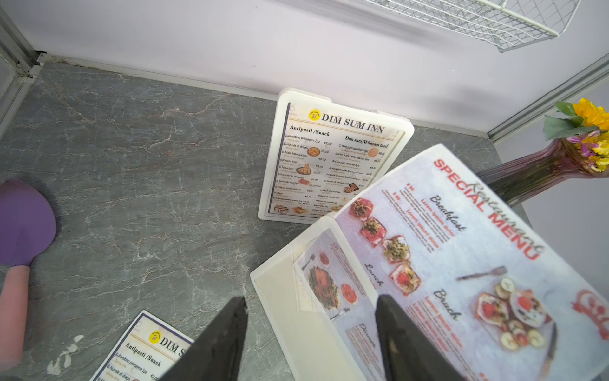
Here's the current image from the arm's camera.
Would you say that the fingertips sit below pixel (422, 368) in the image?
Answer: no
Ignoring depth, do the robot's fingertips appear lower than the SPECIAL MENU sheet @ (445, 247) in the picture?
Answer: yes
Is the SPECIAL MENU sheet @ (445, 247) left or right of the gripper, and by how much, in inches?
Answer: right 3.9 inches
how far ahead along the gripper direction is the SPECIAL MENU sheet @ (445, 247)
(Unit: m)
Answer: 0.057 metres
